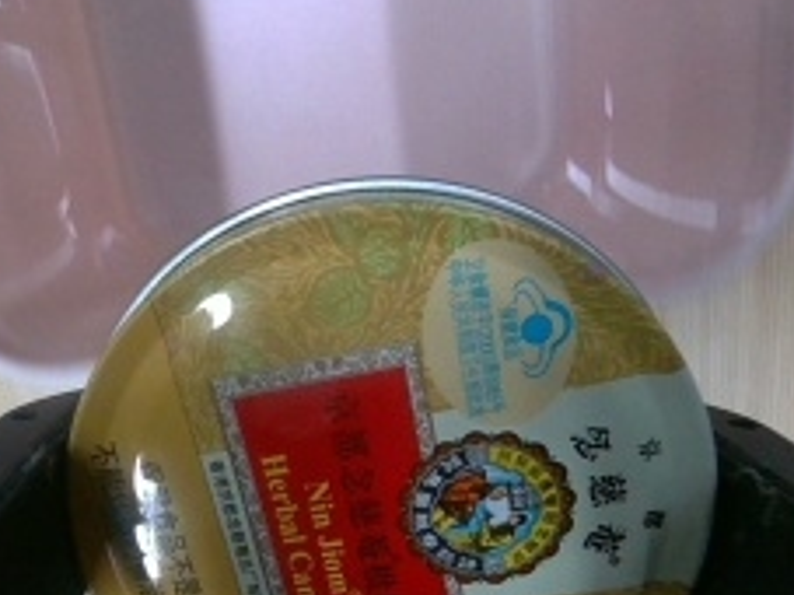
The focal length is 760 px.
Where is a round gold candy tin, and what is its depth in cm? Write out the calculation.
Pixel: (393, 467)
Opposite edges: (71, 474), (711, 474)
Apparent size = 711 − 71 = 640 px
Physical size ≈ 6.7 cm
Distance = focal length × physical size ÷ apparent size = 760 × 6.7 ÷ 640 = 8.0 cm
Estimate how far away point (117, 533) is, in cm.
8.3
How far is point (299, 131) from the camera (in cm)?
24.5
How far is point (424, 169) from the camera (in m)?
0.247
